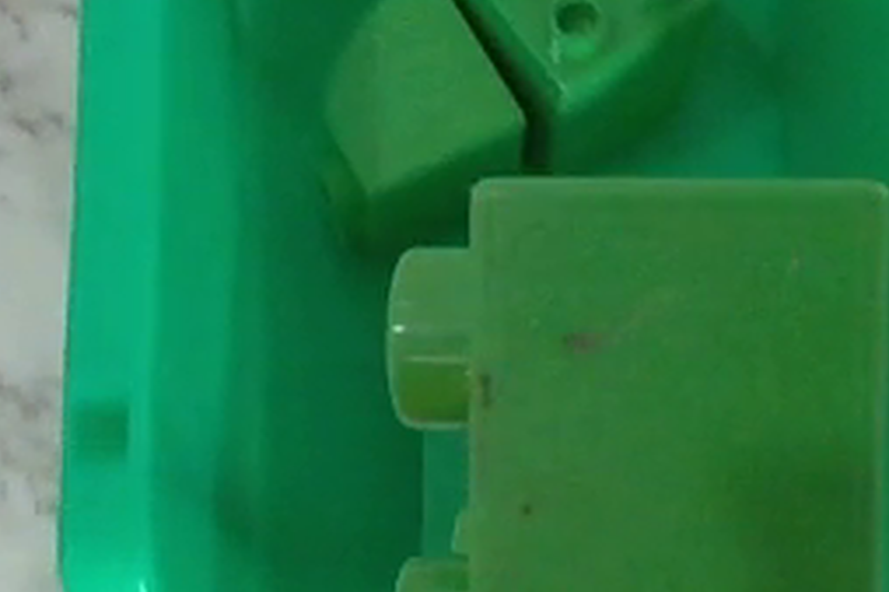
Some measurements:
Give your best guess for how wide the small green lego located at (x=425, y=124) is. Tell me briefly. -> Somewhere near 3 centimetres.
